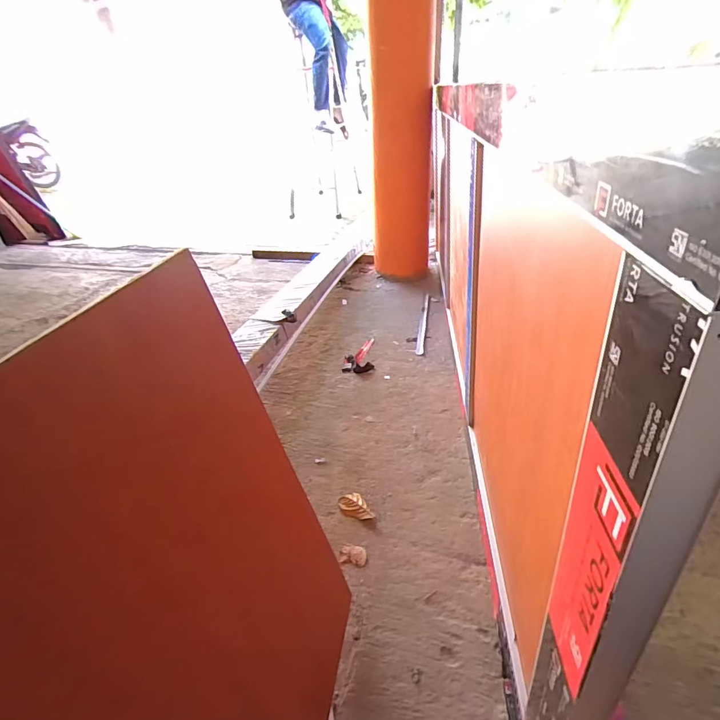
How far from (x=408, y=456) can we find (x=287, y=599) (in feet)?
1.932

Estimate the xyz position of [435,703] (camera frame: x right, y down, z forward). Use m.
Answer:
(0.114, 0.523, 0.647)

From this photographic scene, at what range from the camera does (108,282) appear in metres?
2.034

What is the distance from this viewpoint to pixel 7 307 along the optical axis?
1736 millimetres

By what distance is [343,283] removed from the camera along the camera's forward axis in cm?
193.5

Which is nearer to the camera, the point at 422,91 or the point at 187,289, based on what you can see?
the point at 187,289

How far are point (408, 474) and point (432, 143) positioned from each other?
4.446 feet

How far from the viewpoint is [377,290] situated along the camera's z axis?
1.880m

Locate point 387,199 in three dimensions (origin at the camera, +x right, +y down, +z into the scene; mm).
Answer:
(117, -679, 1794)

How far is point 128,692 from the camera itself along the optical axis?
1.024ft

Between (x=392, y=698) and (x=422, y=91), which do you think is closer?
(x=392, y=698)

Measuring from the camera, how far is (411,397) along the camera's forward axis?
1258 mm

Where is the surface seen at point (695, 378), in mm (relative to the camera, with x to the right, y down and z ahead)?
(143, 8, 182)

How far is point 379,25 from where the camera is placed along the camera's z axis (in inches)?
58.54

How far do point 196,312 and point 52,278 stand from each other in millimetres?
2083

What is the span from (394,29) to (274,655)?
181.0 cm

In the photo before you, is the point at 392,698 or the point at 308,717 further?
the point at 392,698

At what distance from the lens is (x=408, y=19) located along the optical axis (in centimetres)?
147.5

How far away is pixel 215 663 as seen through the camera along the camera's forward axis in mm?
409

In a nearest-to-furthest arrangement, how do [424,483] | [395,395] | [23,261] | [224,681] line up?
[224,681], [424,483], [395,395], [23,261]

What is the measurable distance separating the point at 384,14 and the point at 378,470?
1523mm

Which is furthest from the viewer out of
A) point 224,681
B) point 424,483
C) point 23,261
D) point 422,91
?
point 23,261

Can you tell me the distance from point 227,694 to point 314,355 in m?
1.073
